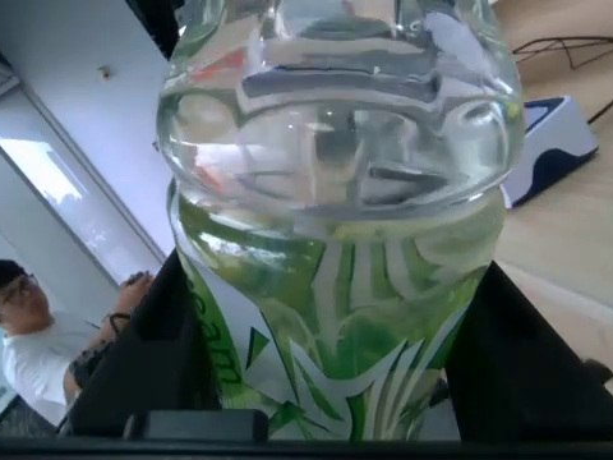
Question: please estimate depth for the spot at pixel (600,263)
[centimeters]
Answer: approximately 29.5 centimeters

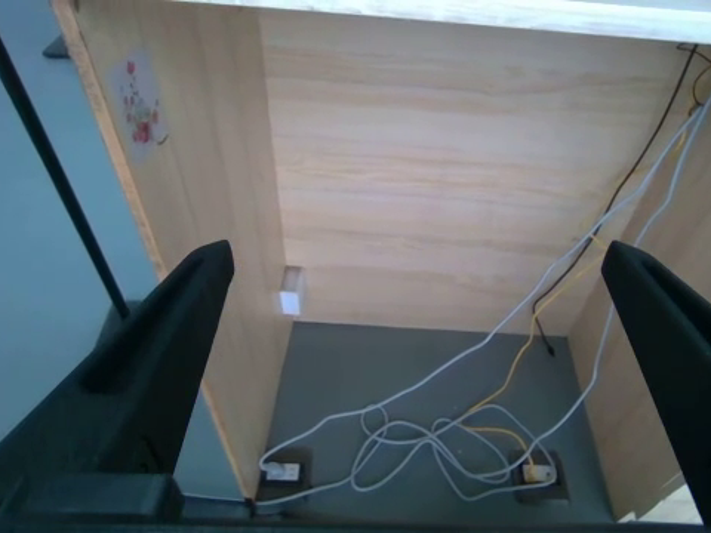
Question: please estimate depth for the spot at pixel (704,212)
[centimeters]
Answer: approximately 83.8 centimeters

